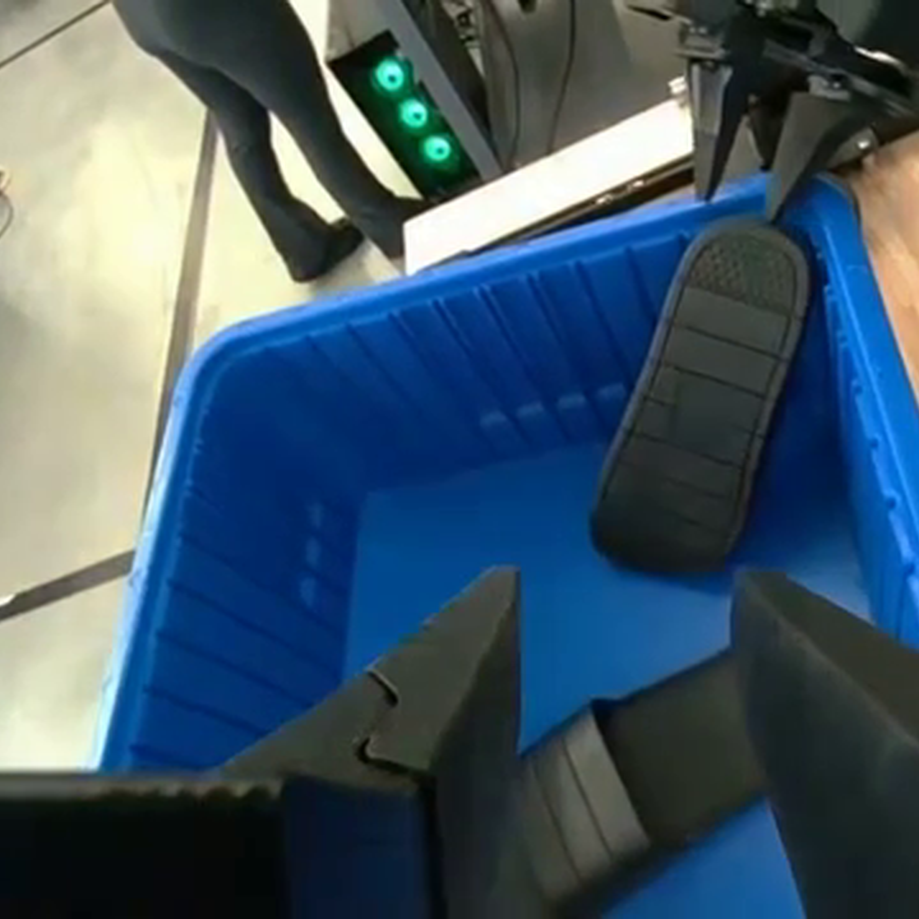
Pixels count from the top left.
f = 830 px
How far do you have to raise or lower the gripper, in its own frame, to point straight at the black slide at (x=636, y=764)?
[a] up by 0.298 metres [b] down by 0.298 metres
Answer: [b]
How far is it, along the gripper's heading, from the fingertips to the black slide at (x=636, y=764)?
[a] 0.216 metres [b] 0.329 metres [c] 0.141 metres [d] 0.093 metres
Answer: [b]
